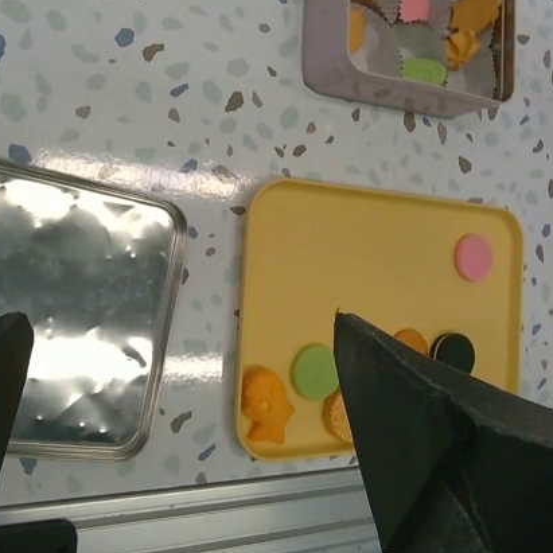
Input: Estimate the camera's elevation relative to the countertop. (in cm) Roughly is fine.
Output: The camera is at 37 cm.
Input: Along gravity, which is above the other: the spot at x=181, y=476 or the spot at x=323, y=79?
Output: The spot at x=323, y=79 is higher.
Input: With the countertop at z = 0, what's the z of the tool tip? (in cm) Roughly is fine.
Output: I'd estimate 23 cm.
